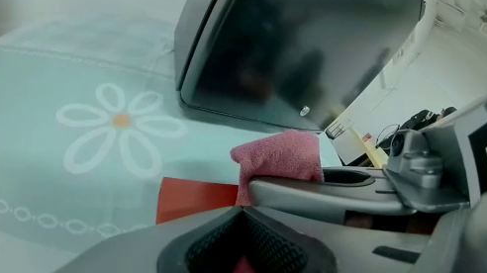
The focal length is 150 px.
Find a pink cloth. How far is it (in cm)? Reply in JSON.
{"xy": [290, 154], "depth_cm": 9.9}
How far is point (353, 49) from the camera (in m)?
0.20
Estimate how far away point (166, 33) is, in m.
0.39
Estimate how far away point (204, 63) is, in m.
0.15
